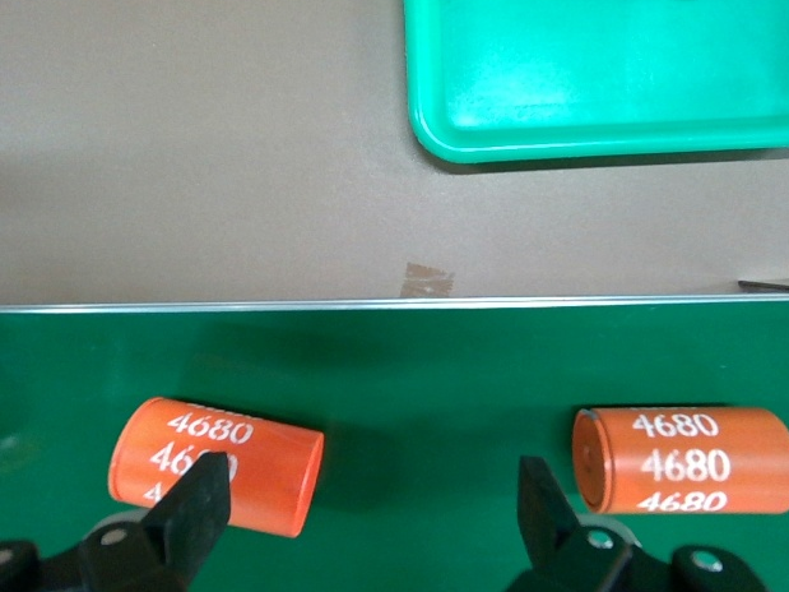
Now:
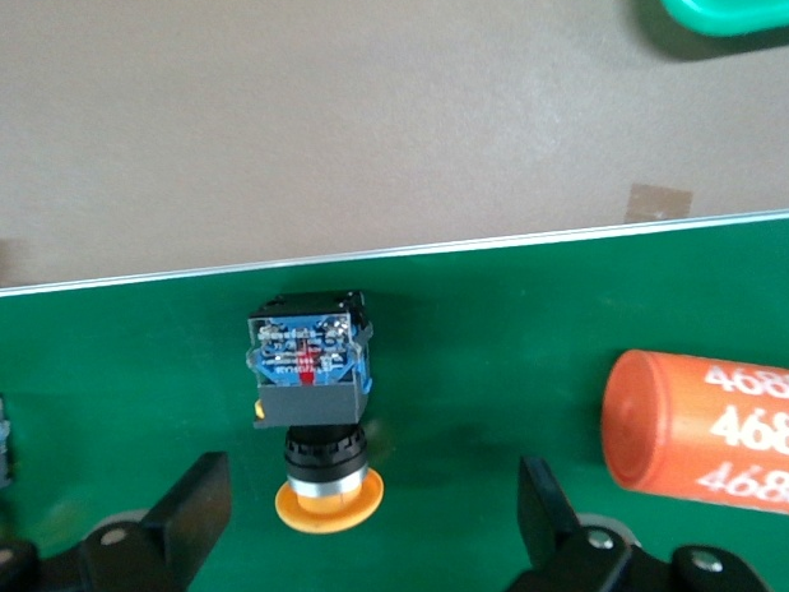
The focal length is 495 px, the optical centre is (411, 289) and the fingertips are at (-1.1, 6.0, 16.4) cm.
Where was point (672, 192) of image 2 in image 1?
[438, 271]
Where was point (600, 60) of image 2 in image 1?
[385, 167]
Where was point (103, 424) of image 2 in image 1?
out of view
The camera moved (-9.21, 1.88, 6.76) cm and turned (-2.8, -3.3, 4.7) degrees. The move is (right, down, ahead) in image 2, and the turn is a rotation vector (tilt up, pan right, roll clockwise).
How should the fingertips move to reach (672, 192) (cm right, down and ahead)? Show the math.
In image 1: (438, 271)
Lens distortion: small
Without the rotation = (438, 271) rotated by (2.8, 3.3, -4.7) degrees = (464, 243)
Shift in x = 464 - 672 = -208 px
Pixels from centre = 464 - 411 = 53 px
Depth = (focal length * move right - pixels from centre * move ahead) / shift = (495 * (-9.21) - 53 * 6.76) / (-208) = (-4558.95 - 358.28) / (-208) = -4917.23 / (-208) = 23.6 cm
Right of the camera = (x - centre x) * depth / focal length = (672 - 411) * 23.6 / 495 = 12.4 cm
Down from the camera = (y - centre y) * depth / focal length = (192 - 289) * 23.6 / 495 = -4.6 cm
Offset = (right, down, depth) - fingertips = (12.4, -4.6, 23.6) - (-1.1, 6.0, 16.4) = (13.5, -10.6, 7.2) cm
Would the fingertips close on that exact spot? no
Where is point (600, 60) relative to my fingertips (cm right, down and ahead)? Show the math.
In image 1: (385, 167)
Lens distortion: small
Without the rotation = (385, 167) rotated by (2.8, 3.3, -4.7) degrees = (402, 143)
Shift in x = 402 - 600 = -198 px
Pixels from centre = 402 - 411 = -9 px
Depth = (focal length * move right - pixels from centre * move ahead) / shift = (495 * (-9.21) - (-9) * 6.76) / (-198) = (-4558.95 - (-60.84)) / (-198) = -4498.11 / (-198) = 22.7 cm
Right of the camera ≈ 8.8 cm
Down from the camera ≈ -10.6 cm
Offset = (right, down, depth) - fingertips = (8.8, -10.6, 22.7) - (-1.1, 6.0, 16.4) = (9.9, -16.6, 6.3) cm
Would the fingertips close on that exact spot? no
